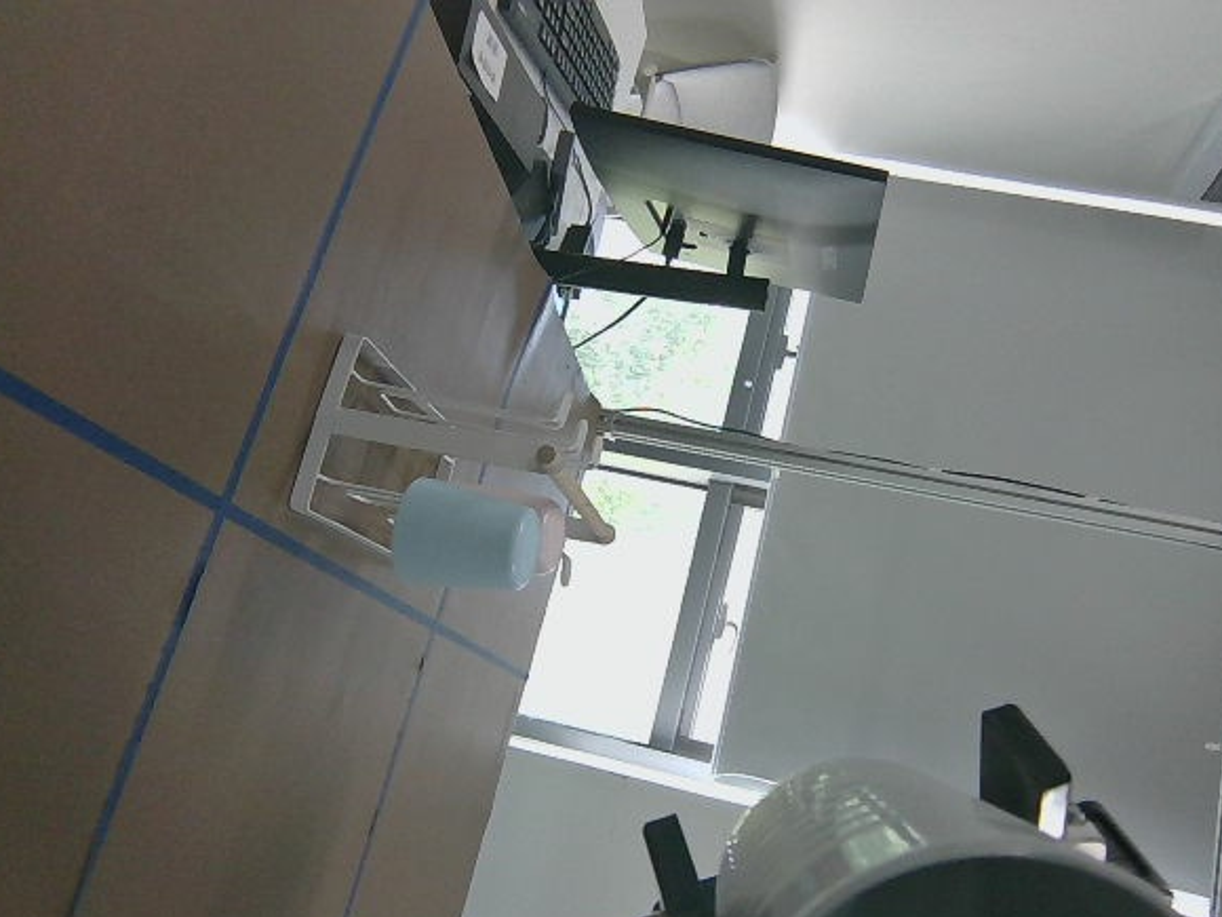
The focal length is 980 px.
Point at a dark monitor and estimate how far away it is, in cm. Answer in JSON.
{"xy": [784, 216], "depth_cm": 106.6}
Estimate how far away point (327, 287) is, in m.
0.659
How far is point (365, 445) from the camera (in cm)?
75.8
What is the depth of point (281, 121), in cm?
57.5
